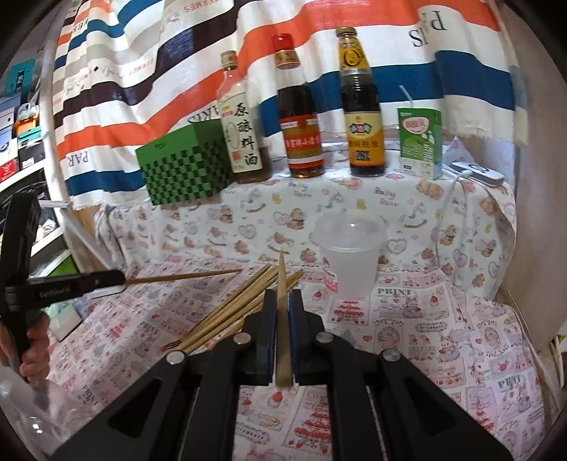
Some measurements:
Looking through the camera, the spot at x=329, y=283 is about 0.29 metres away.
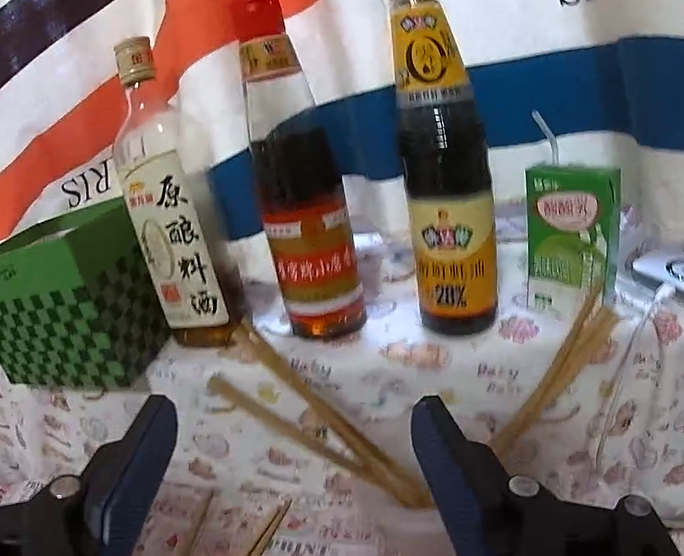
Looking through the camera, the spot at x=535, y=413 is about 0.21 metres away.
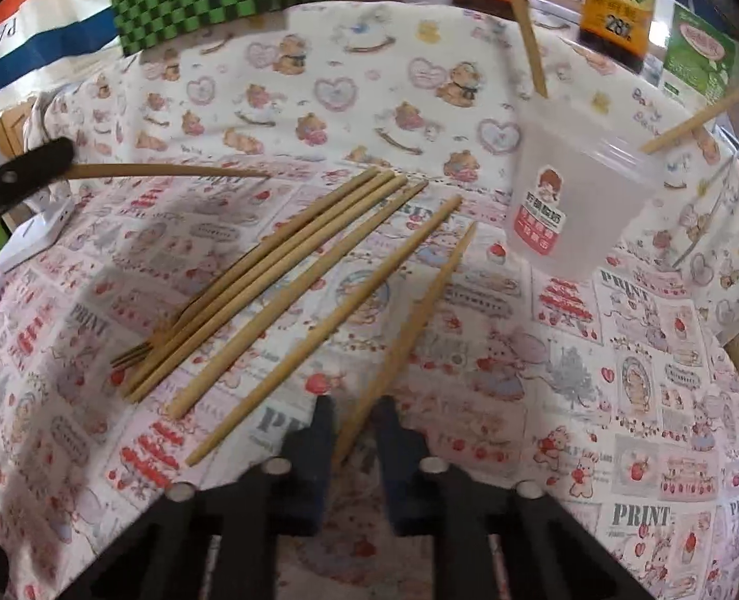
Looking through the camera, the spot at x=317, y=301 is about 0.16 metres away.
